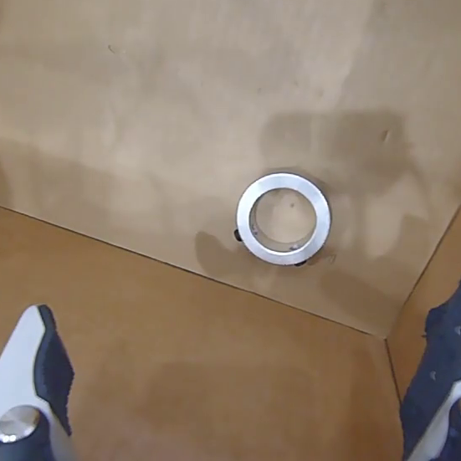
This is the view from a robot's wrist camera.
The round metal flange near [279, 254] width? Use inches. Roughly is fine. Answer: 2
